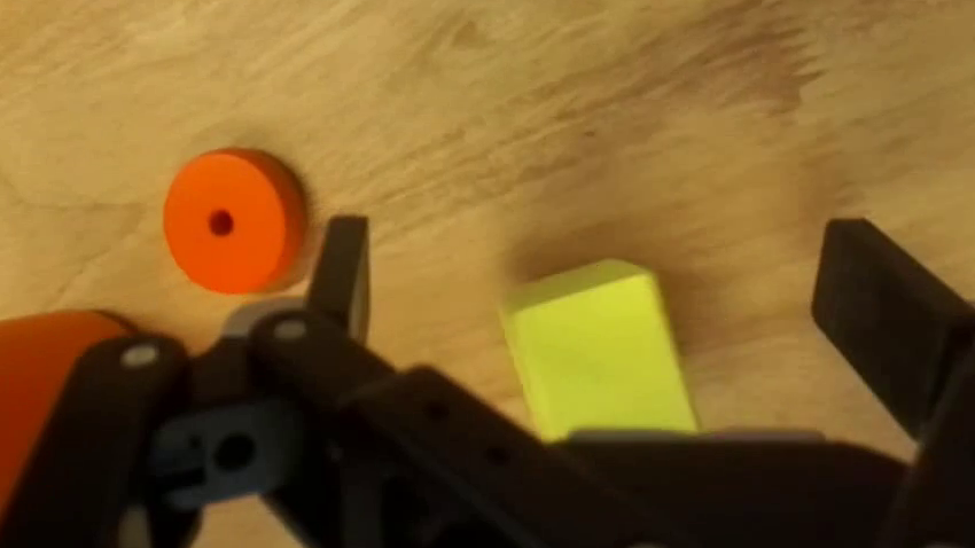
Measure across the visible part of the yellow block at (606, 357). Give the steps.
True size: about 3.0 cm
Opposite edges: (521, 381), (673, 339)
Size in the image = sqrt((673 - 521)^2 + (381 - 339)^2) = 158 px
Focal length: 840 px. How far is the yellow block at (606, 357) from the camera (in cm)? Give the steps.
Depth = focal length * true size / size in the image = 840 * 3.0 / 158 = 15.9 cm
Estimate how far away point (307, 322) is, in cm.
11.6
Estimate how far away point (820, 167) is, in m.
0.172
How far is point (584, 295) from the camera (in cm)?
16.1
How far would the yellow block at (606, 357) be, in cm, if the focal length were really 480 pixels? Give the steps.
Depth = focal length * true size / size in the image = 480 * 3.0 / 158 = 9.1 cm
